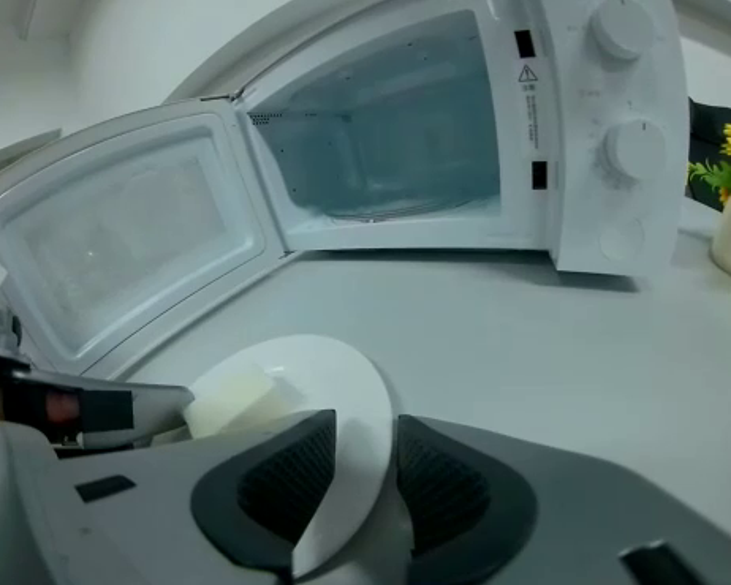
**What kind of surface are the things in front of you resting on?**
They are resting on a smooth, plain white tabletop or counter.

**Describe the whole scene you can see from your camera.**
A white microwave stands with its door swung open to the left and two round knobs on its right side. In front of it, near your gripper's dark fingertips, is a white round plate with a pale yellowish block on it, and another gripper reaches in from the left. Part of a pale pot with yellow flowers and green leaves shows at the right edge.

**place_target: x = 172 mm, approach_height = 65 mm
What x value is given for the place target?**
172 mm

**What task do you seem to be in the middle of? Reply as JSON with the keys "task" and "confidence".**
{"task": "handling a plate with a pale block on it, probably to put it in the open microwave", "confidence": "medium"}

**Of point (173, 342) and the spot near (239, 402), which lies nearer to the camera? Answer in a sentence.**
Pretty sure it's the spot near (239, 402).

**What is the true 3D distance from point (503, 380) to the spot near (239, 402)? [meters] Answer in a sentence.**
The distance is about 0.155 metres.

